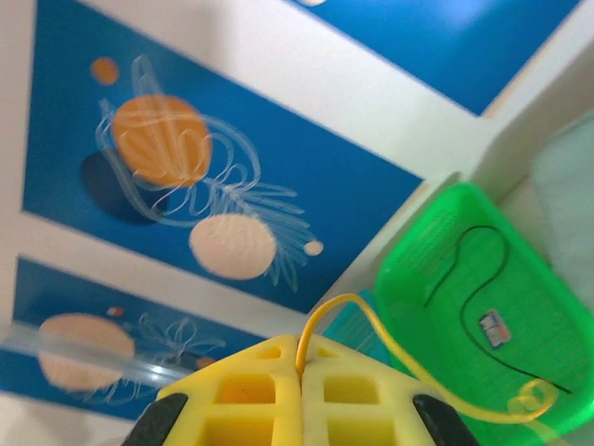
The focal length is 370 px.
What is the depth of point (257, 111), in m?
0.55
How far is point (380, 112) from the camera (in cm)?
54.8
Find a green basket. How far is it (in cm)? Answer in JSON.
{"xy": [465, 293], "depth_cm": 60.0}
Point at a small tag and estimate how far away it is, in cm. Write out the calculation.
Position in the image: (496, 330)
Endpoints: (486, 314), (503, 344)
Size in the image = sqrt((503 - 486)^2 + (344 - 314)^2) = 34 px
Actual size: about 4.8 cm
Distance = focal length * actual size / size in the image = 370 * 4.8 / 34 = 52.2 cm
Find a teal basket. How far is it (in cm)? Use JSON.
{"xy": [351, 329], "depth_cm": 75.0}
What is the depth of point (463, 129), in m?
0.56
